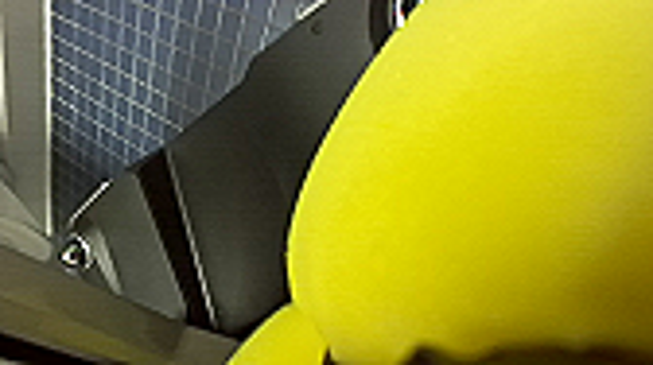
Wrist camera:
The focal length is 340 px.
Range to point (56, 331)? approx. 17.8cm
distance from camera to point (95, 36)? approx. 78.5cm
how far away is point (118, 215) from the camera in this shot approx. 43.9cm
Could you estimate how far point (289, 56) is from the camera? approx. 27.1cm
What's the depth to point (122, 215)? approx. 43.5cm
